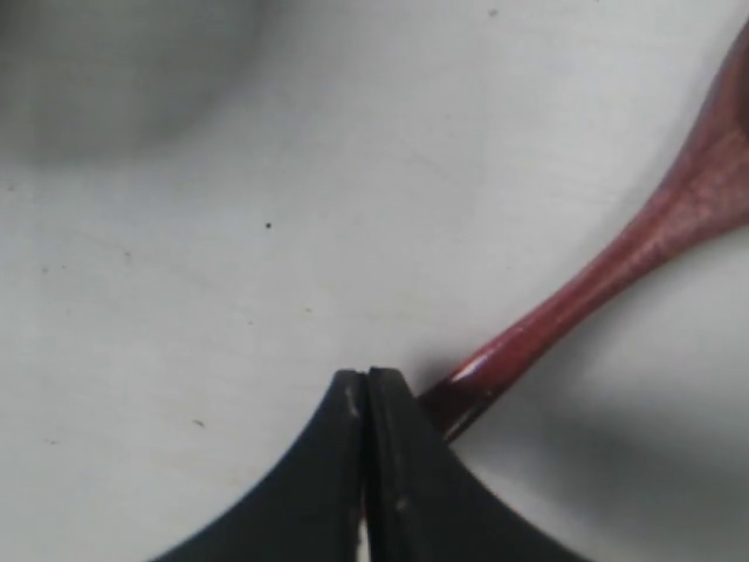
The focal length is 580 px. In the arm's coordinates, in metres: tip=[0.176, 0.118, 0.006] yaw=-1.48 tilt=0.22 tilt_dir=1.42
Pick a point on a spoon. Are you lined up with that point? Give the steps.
Spoon: pixel (700, 201)
Where the gripper would land: (384, 372)
Error right in the picture ≈ 0.057 m
Error up in the picture ≈ 0.047 m
Picture right, in the arm's axes = (cos(yaw), sin(yaw)) = (cos(-1.48), sin(-1.48)) = (0.091, -0.996)
Picture up, in the arm's axes = (-sin(yaw), cos(yaw)) = (0.996, 0.091)
Move = error right × picture right + error up × picture up = 0.057 × (0.091, -0.996) + 0.047 × (0.996, 0.091) = (0.052, -0.052) m
Target = tip + move = (0.176, 0.118) + (0.052, -0.052) = (0.228, 0.066) m
Length of the move = √(0.052² + (-0.052)²) = 0.074 m
Lined up (within 0.02 m)? 0.074 ≥ 0.02, so no
